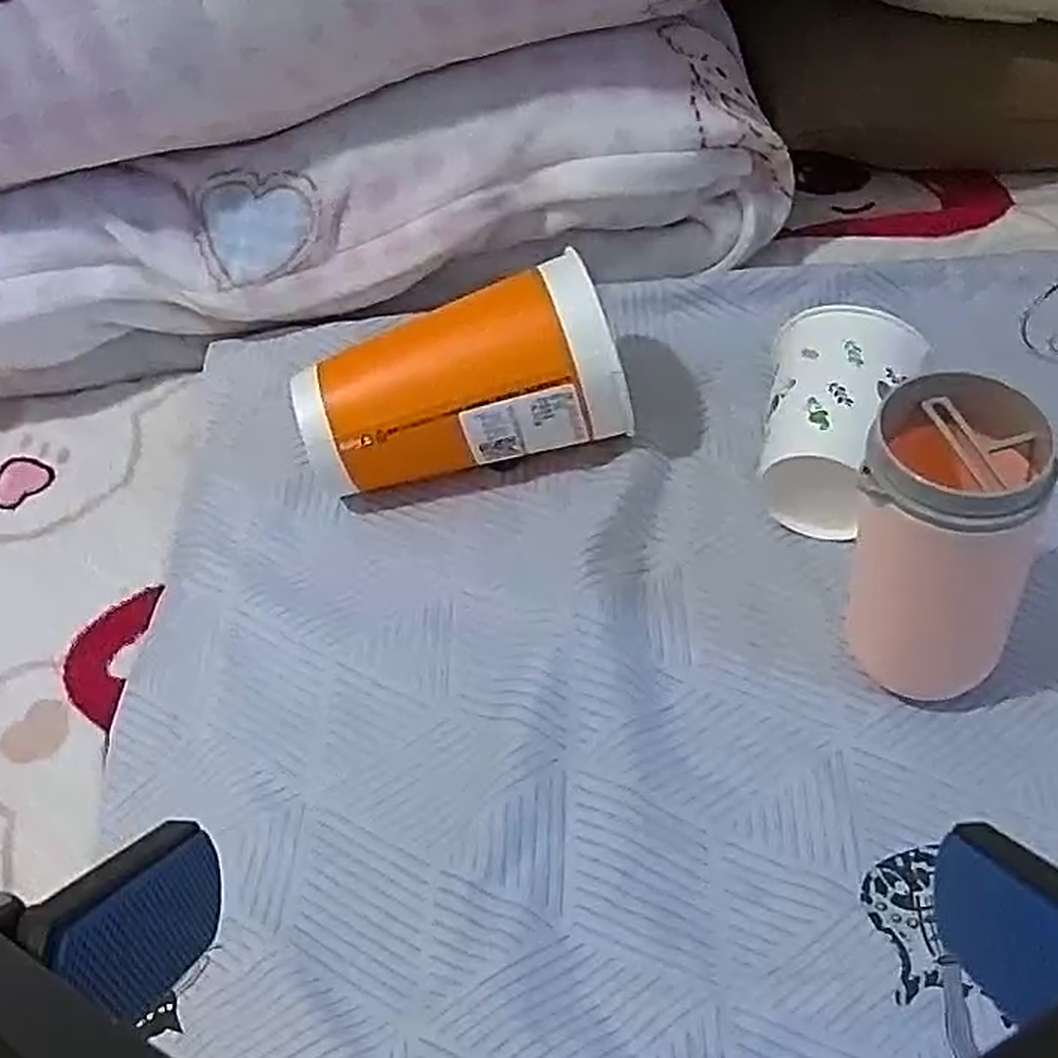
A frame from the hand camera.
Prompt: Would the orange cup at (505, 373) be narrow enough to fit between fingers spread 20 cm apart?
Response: Yes.

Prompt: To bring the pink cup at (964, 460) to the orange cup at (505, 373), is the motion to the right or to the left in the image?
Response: left

